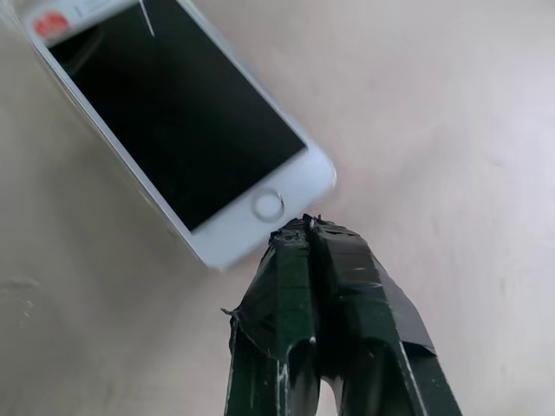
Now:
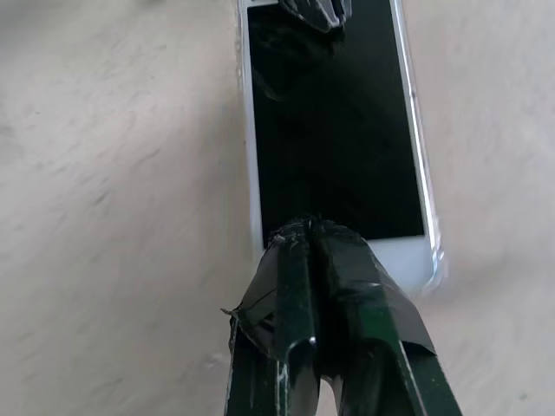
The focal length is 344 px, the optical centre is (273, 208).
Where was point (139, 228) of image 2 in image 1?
out of view
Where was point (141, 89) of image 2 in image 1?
out of view
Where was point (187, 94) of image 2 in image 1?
out of view
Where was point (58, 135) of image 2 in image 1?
out of view
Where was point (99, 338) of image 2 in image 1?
out of view
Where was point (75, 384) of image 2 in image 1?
out of view
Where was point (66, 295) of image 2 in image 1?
out of view
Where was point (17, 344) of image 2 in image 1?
out of view
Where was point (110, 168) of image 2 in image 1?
out of view
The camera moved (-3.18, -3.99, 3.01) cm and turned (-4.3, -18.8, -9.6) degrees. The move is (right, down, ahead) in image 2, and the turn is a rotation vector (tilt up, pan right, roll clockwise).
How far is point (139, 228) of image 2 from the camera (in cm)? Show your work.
Same point in image 1: out of view, so can't triangulate
Estimated depth ≈ 10.5 cm
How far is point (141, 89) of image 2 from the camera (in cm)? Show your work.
Same point in image 1: out of view, so can't triangulate
Estimated depth ≈ 11.4 cm
